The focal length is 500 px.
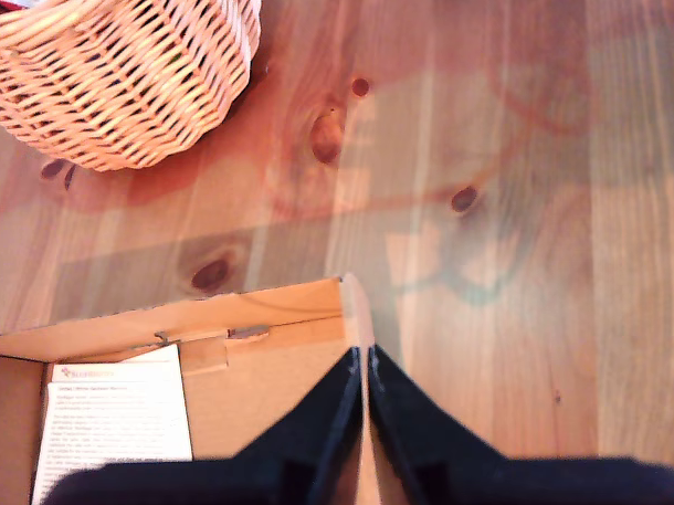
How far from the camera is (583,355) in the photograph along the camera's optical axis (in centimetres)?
23.8

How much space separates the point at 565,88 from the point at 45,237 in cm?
33.4

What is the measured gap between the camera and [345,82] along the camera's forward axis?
32.0 centimetres

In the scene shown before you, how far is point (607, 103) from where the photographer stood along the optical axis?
0.906ft

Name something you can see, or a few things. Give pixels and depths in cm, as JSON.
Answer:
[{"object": "white printed panel", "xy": [113, 425], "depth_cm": 27.5}]

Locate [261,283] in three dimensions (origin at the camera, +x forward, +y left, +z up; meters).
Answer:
(0.287, 0.043, -0.018)

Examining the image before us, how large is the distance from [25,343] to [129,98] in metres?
0.132

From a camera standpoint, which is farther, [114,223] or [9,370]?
[114,223]

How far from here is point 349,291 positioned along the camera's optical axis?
20.3 cm

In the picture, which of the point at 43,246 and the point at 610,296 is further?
the point at 43,246

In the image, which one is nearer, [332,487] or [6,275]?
[332,487]

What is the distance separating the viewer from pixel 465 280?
0.859 feet

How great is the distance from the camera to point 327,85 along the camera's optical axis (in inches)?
12.66

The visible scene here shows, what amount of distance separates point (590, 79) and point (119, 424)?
32.5cm

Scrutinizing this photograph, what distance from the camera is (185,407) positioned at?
0.270m

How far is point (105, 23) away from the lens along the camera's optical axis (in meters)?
0.223

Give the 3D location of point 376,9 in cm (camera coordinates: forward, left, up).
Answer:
(33.3, -2.6, 16.1)

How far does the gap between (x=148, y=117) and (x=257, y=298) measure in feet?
0.397
